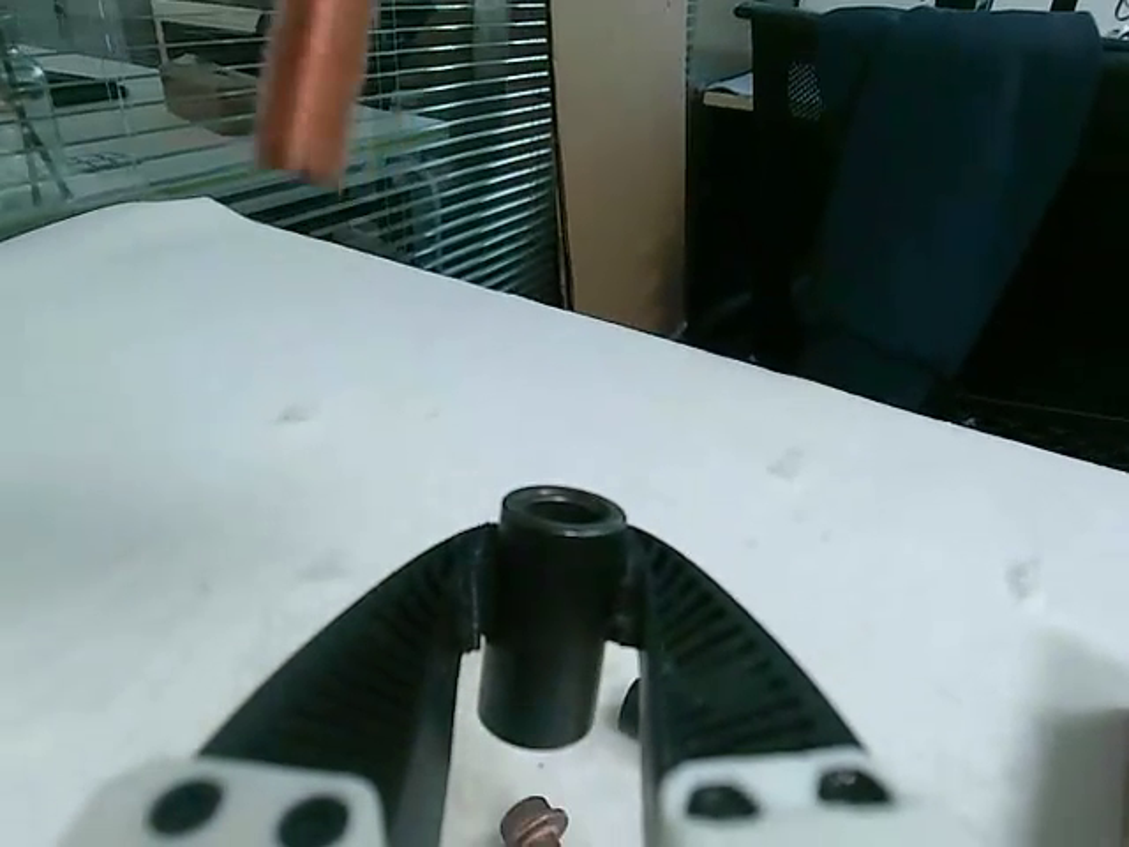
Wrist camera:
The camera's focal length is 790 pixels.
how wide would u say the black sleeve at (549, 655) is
20 mm
